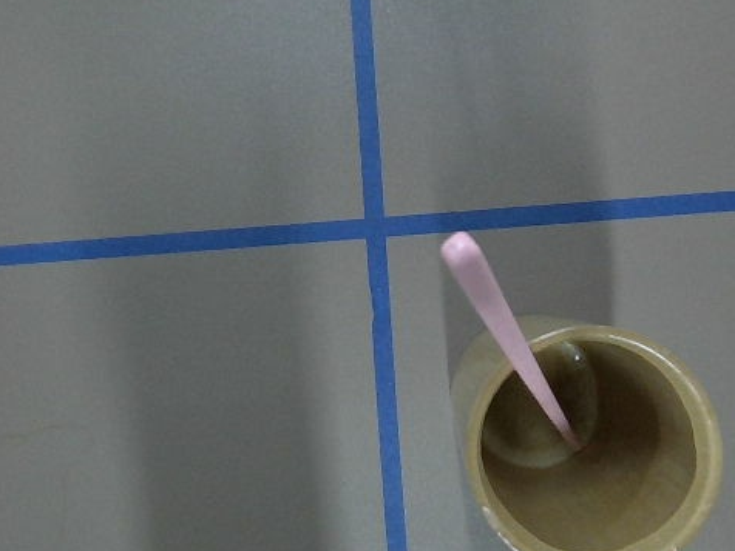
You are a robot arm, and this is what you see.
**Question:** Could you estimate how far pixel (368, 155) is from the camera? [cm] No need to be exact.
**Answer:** 36 cm

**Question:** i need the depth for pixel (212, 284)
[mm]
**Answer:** 362 mm

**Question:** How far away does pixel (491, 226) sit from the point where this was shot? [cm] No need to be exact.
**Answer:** 35 cm

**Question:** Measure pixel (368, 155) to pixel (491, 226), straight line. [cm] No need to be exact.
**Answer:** 7 cm

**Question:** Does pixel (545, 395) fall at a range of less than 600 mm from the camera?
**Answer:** yes

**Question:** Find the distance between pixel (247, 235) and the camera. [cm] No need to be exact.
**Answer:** 36 cm

